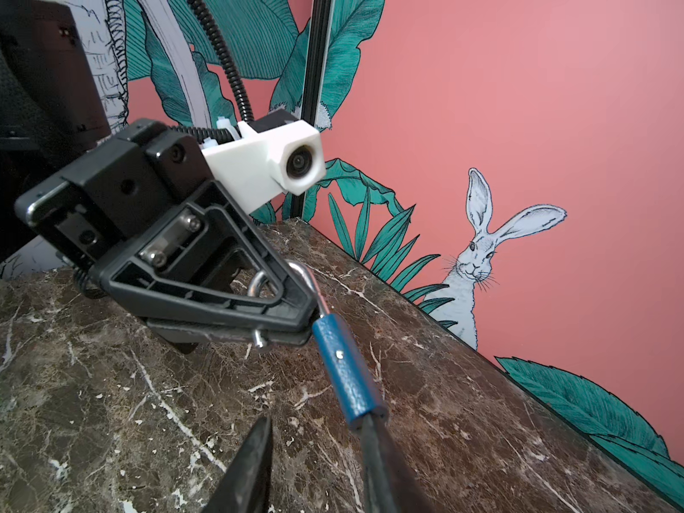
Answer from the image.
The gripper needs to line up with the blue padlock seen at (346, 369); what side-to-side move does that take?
Right 1.1 centimetres.
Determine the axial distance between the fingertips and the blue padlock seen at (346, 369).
0.9 centimetres.
